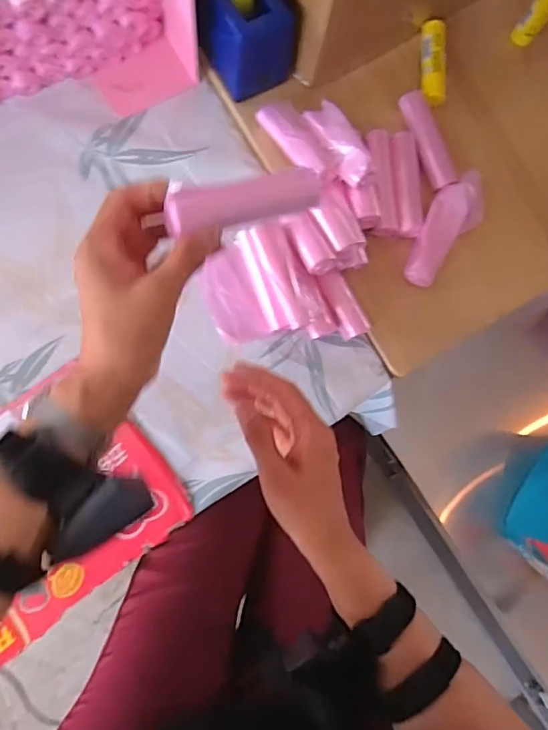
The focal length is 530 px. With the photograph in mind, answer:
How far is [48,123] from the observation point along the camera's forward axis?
59.9 centimetres

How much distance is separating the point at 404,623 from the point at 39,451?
28.2 cm

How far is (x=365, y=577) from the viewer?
391mm

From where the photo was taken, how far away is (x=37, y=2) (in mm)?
514

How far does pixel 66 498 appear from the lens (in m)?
0.330

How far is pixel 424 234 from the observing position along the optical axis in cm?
59.3

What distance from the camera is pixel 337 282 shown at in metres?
0.579

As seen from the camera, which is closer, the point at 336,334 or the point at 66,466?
the point at 66,466

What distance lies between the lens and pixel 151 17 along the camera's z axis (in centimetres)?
58.4

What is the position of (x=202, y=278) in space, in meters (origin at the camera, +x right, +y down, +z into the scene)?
(-0.080, -0.096, 0.585)

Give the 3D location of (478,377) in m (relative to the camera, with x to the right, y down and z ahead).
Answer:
(0.294, 0.018, 0.758)

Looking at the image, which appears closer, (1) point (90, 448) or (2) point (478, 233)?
(1) point (90, 448)

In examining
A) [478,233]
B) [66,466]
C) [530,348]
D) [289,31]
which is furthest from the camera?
[530,348]

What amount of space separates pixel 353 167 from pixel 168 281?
1.006 ft

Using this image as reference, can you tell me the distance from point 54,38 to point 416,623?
653 millimetres

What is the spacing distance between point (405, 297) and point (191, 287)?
246 mm

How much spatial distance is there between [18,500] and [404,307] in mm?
448

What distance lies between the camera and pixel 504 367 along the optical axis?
74.2cm

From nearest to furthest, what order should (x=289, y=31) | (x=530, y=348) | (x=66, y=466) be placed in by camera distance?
(x=66, y=466) → (x=289, y=31) → (x=530, y=348)

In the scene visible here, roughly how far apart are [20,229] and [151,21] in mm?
273

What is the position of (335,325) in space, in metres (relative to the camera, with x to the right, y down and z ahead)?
(0.067, -0.043, 0.576)

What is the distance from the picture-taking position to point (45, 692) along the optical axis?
37.91 inches

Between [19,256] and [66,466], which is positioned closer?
[66,466]
